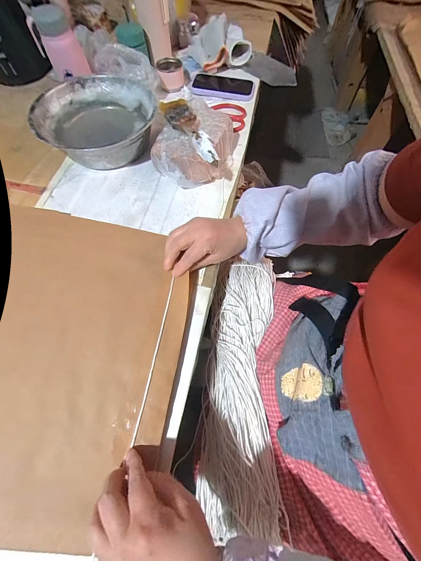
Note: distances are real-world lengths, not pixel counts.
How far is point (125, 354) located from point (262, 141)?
5.149 feet

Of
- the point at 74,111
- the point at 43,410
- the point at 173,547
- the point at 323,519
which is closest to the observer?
the point at 173,547

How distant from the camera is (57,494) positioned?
0.754 ft

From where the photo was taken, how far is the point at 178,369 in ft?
0.974

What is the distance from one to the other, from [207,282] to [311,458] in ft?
0.826

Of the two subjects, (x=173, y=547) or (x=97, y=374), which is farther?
(x=97, y=374)

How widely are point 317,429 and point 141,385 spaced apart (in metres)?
0.204

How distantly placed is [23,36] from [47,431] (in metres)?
0.879

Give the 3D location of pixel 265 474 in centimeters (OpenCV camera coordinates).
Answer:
(7.2, 25.4, 29.7)

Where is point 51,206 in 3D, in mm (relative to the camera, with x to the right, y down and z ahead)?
(-297, -138, 423)

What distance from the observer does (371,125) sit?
1108 mm

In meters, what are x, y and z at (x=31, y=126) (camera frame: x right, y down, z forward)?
(-0.320, -0.275, 0.407)

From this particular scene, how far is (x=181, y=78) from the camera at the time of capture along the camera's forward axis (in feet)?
1.841

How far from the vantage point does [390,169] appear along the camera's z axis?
0.261m

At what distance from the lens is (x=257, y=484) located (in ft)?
0.962

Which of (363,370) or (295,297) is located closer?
(363,370)

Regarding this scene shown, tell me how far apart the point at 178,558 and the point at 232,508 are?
0.476 ft

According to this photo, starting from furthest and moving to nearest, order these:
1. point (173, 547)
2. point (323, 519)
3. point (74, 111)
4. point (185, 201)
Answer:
point (74, 111) → point (185, 201) → point (323, 519) → point (173, 547)

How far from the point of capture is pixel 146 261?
0.352 metres

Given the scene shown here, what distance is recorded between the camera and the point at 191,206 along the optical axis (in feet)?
1.391

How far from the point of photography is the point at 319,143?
5.075 ft

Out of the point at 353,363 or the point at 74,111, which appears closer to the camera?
the point at 353,363

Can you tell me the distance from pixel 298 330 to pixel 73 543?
32.7 centimetres
